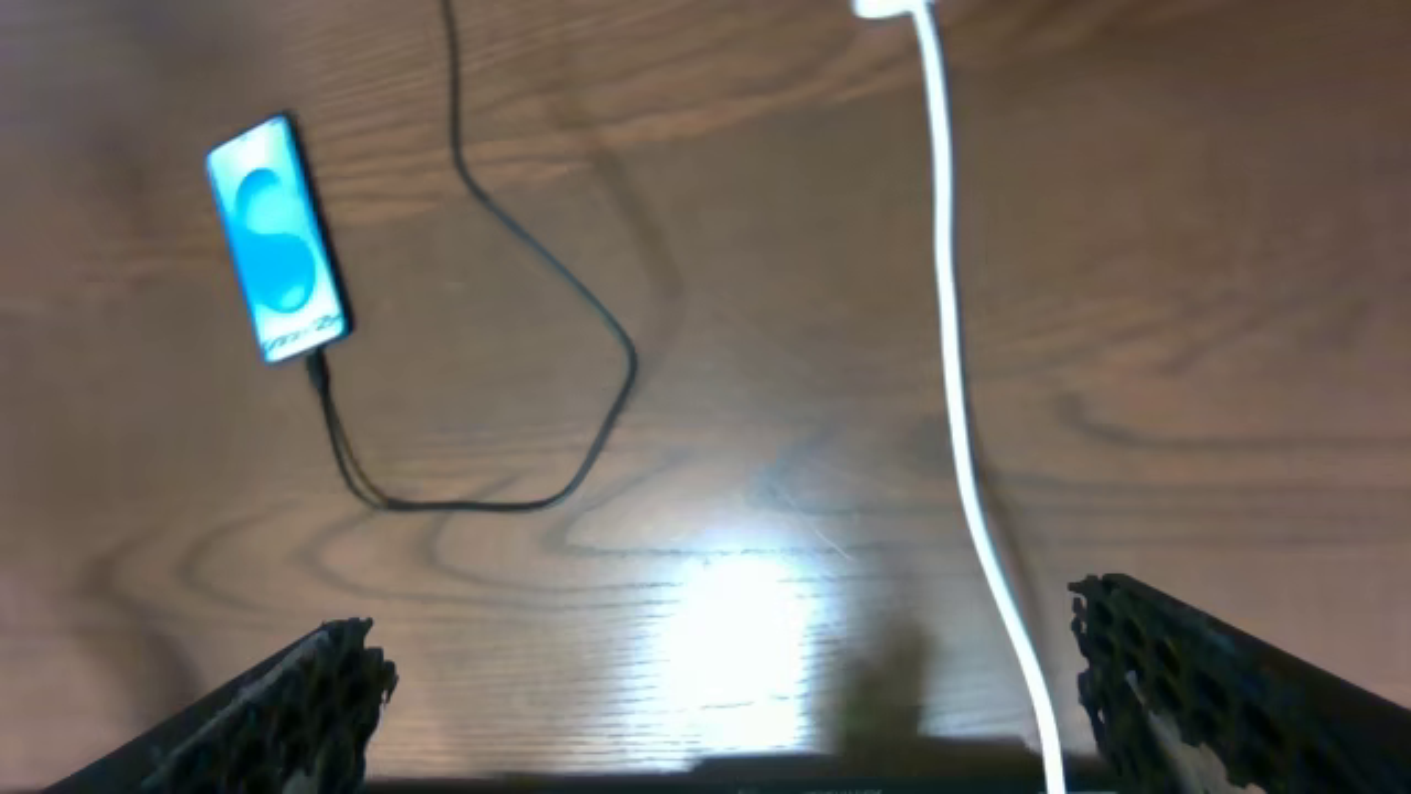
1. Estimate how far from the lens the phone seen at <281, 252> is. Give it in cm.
48.3 centimetres
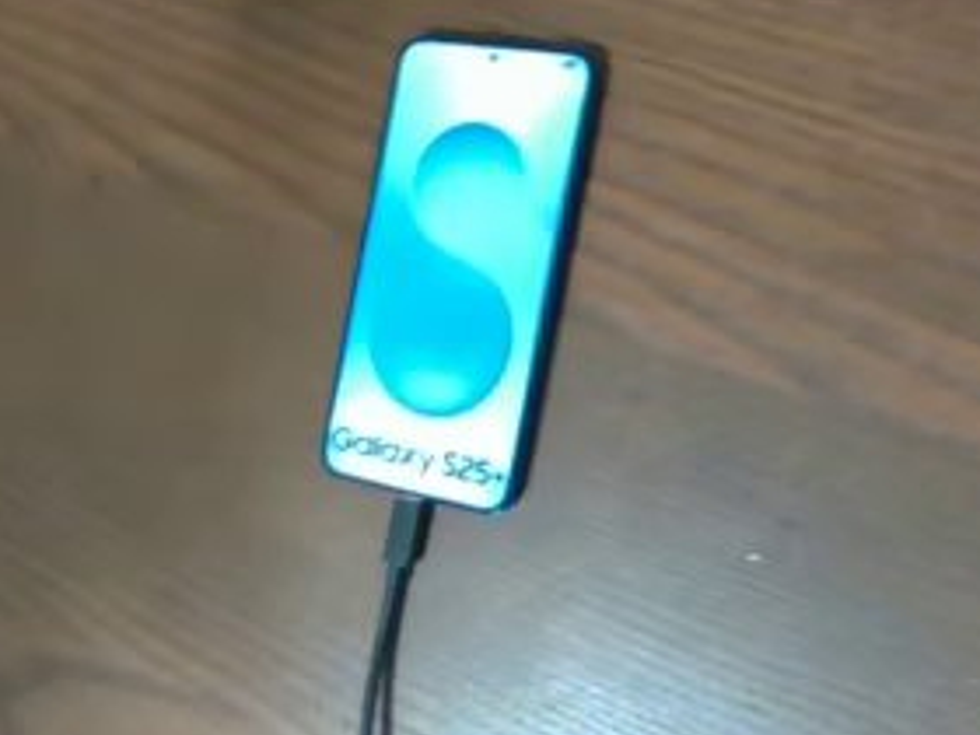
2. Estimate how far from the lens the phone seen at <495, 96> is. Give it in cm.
38.6 centimetres
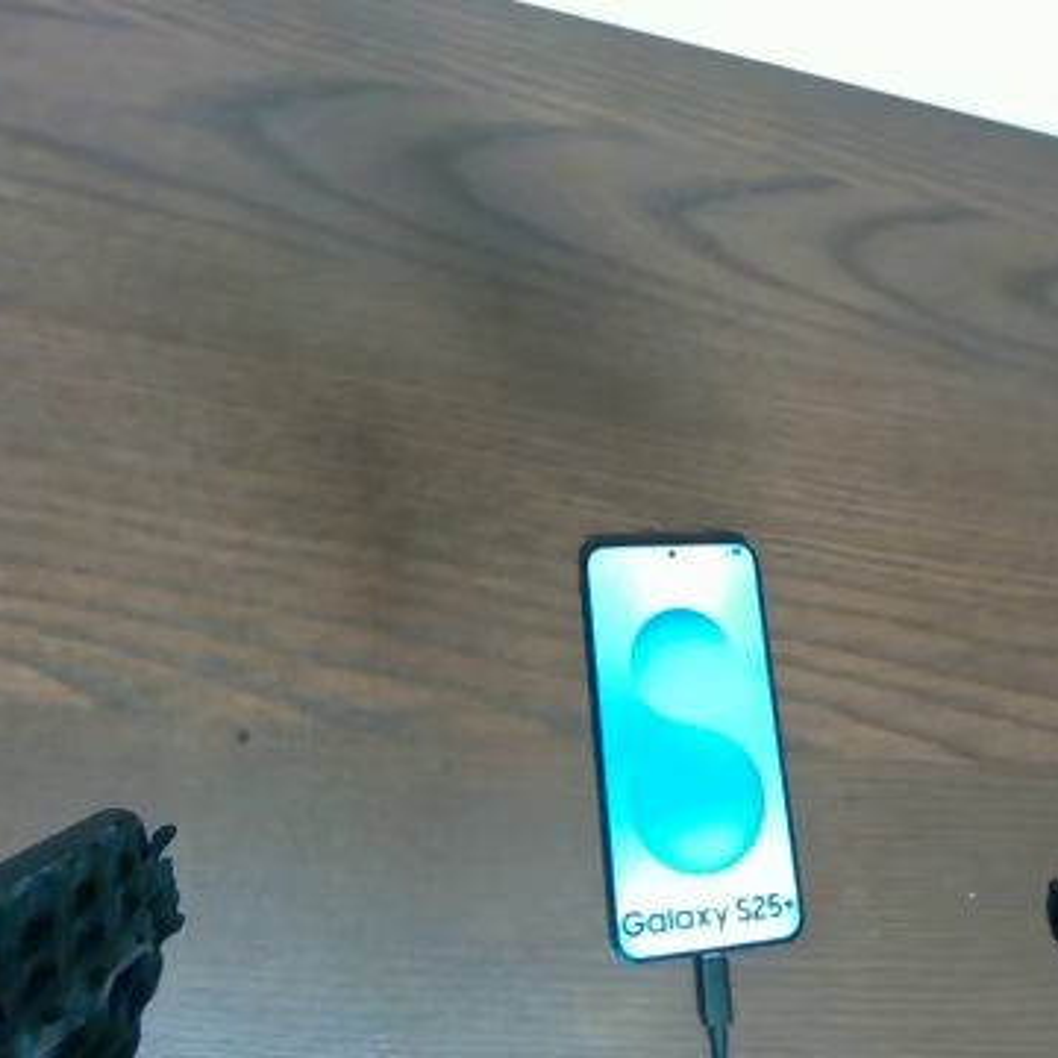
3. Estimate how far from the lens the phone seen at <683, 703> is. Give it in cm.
37.4 centimetres
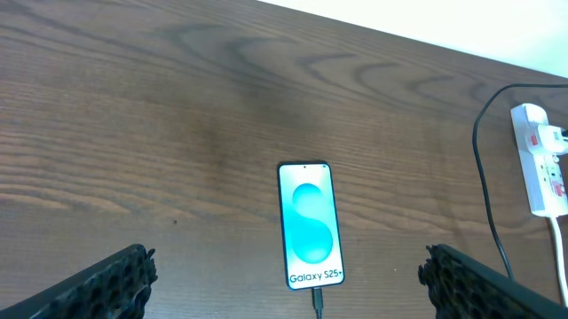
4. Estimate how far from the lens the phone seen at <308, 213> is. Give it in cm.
37.4 centimetres
